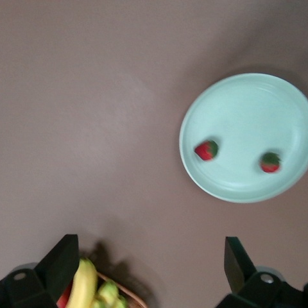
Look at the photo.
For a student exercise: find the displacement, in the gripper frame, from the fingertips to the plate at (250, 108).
Right by 13.3 centimeters / up by 11.6 centimeters / forward by 22.0 centimeters.

